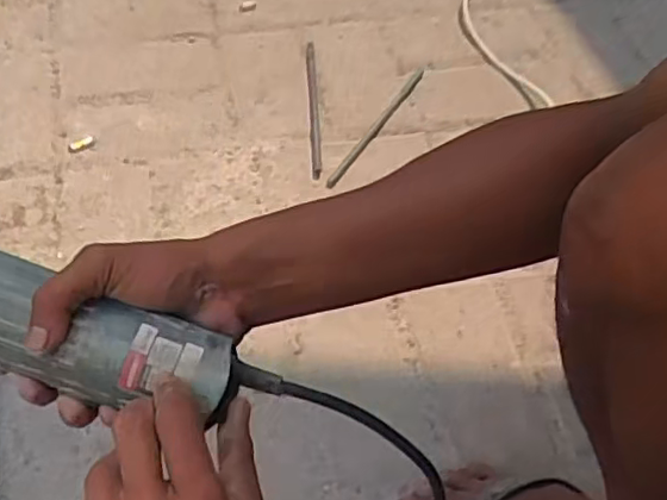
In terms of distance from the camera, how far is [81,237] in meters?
0.767

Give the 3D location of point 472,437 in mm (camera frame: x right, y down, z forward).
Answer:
(125, 172, 688)

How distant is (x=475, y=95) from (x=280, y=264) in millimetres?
649

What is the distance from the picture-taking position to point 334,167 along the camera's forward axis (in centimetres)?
87.5

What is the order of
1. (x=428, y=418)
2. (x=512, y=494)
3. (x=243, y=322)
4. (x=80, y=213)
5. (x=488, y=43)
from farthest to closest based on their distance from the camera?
(x=488, y=43)
(x=80, y=213)
(x=428, y=418)
(x=512, y=494)
(x=243, y=322)

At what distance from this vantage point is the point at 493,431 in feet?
2.279

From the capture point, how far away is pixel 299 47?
1016 millimetres

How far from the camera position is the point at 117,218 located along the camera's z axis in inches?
31.20

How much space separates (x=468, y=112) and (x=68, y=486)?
26.05 inches

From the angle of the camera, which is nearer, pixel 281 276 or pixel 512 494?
pixel 281 276

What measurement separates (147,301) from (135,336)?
0.021 m

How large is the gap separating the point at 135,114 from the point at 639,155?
692 millimetres

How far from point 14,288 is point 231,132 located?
54.3 centimetres

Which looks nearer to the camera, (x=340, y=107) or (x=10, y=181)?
(x=10, y=181)

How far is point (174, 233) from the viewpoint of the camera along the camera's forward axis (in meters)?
0.794

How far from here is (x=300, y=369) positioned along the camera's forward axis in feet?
2.272

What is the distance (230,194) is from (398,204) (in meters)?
0.418

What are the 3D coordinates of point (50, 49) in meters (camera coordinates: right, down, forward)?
(-0.375, -0.266, 0.975)

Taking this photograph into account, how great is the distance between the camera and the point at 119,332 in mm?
373

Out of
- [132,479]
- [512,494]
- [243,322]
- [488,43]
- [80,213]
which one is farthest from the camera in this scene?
[488,43]

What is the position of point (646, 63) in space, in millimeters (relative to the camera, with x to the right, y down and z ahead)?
(435, -259, 1148)

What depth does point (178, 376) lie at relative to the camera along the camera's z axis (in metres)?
0.367

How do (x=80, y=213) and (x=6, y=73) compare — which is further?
(x=6, y=73)
